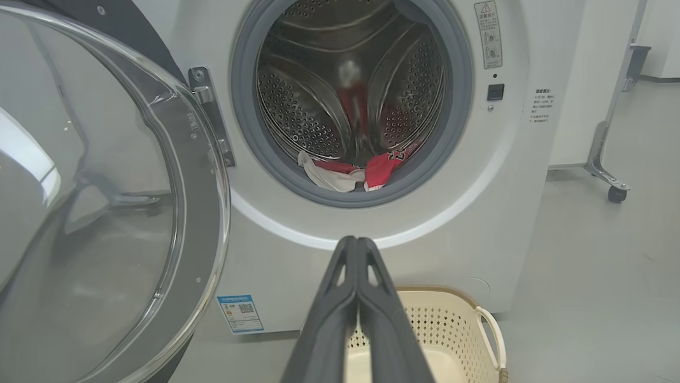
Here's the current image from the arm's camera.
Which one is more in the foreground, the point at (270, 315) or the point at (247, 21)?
The point at (247, 21).
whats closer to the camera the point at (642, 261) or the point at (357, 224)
The point at (357, 224).
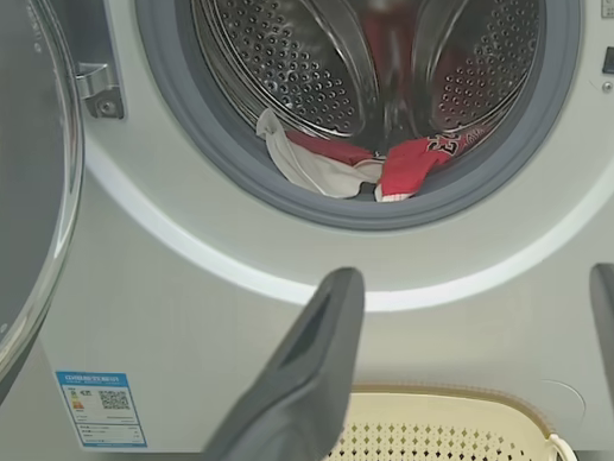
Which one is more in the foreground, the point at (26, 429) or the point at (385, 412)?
The point at (385, 412).
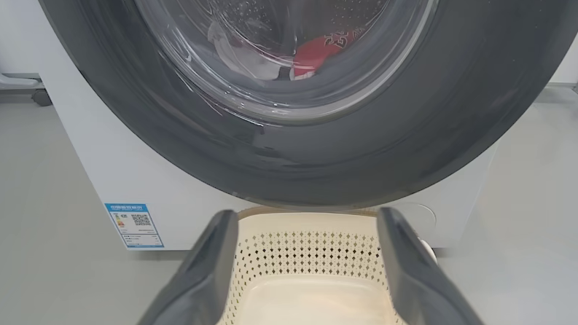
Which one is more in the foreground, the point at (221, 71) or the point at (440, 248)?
The point at (221, 71).
